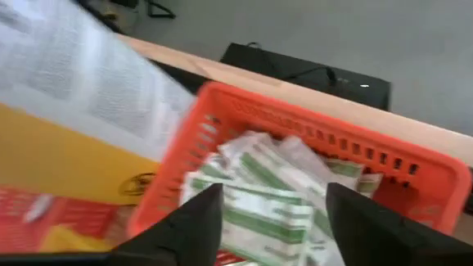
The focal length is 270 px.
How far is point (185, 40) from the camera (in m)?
1.612
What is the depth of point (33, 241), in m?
0.282
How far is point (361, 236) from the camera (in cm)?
7.8
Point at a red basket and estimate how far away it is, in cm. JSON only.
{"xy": [424, 189], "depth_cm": 13.4}
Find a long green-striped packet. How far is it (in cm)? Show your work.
Position in the image: (268, 218)
Endpoints: (239, 256), (253, 185)
Span in pixels = √((253 − 239)² + (256 − 185)²) = 72 px
Real span ≈ 3.9 cm
Depth = focal length × real span ÷ span in pixels = 270 × 3.9 ÷ 72 = 14.6 cm
